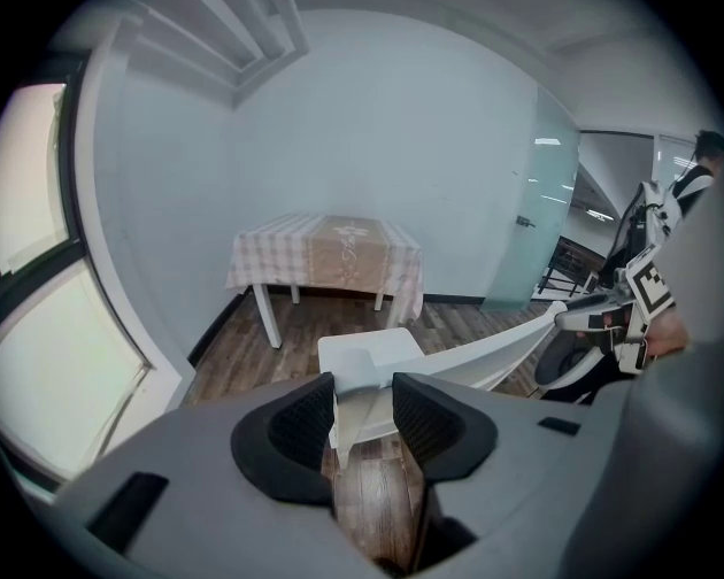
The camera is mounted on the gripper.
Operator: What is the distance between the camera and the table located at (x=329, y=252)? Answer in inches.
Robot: Roughly 27.2 in from the viewpoint.
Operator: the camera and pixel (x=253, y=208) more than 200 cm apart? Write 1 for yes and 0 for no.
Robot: 0
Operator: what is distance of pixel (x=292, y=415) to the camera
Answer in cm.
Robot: Looks like 6.9 cm.
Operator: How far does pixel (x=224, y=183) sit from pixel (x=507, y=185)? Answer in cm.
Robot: They're about 228.3 cm apart.
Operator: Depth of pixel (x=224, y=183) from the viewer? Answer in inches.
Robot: It's 37.0 in away.
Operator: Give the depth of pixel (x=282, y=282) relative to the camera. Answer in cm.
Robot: The depth is 76.6 cm.
